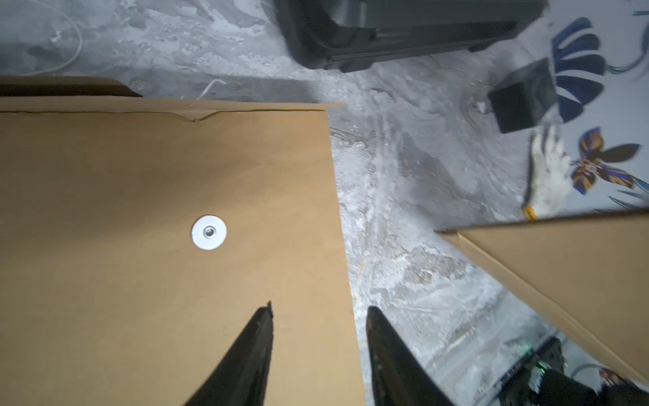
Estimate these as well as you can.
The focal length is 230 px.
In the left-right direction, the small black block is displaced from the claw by 12 inches to the right.
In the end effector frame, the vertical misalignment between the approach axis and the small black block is 2 inches up.
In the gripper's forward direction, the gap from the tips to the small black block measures 12 inches.
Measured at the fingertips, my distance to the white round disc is 5 inches.
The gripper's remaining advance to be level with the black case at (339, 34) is 5 inches.
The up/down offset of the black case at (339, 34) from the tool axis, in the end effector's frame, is 4 inches up.
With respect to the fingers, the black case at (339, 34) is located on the right.
